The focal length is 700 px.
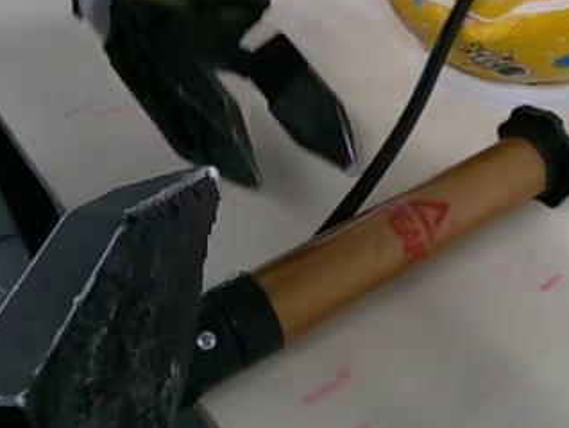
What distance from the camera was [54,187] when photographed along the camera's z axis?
1.123 ft

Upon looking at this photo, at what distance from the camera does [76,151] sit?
0.358 metres

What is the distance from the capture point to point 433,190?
0.269 metres

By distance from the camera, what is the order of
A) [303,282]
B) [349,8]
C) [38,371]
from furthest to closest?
[349,8], [303,282], [38,371]

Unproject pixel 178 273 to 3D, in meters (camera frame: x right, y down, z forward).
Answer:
(-0.013, 0.007, 0.090)

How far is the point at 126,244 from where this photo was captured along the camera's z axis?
76 millimetres

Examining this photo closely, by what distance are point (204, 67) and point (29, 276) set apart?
0.726 feet

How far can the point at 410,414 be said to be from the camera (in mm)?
247

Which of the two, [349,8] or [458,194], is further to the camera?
[349,8]

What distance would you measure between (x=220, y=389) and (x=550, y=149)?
0.520ft

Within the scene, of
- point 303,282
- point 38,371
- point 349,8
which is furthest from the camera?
point 349,8

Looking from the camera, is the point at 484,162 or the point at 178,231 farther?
the point at 484,162

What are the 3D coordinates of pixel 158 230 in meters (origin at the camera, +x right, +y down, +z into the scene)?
(-0.014, 0.002, 0.084)

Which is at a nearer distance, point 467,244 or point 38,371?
point 38,371

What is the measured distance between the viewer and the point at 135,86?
29.3 cm

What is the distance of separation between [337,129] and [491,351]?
11.7cm

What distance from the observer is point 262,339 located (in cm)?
24.2

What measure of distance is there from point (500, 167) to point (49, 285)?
0.770ft

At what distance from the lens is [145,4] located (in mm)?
274

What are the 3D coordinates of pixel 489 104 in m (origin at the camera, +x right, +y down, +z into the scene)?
(0.107, -0.057, 0.357)

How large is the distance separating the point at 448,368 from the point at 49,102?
0.832 ft

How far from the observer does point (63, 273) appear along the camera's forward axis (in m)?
0.071

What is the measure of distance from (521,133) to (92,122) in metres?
0.215
